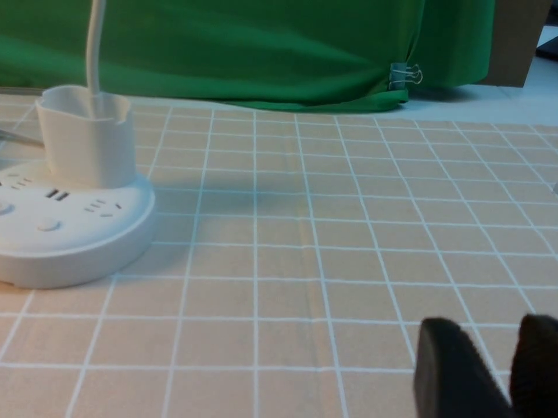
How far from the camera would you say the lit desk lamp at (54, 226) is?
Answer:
It's about 34.8 centimeters away.
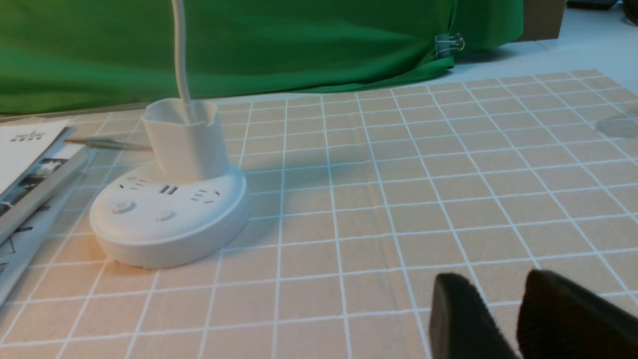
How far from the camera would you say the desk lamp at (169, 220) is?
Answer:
It's about 36.1 centimeters away.
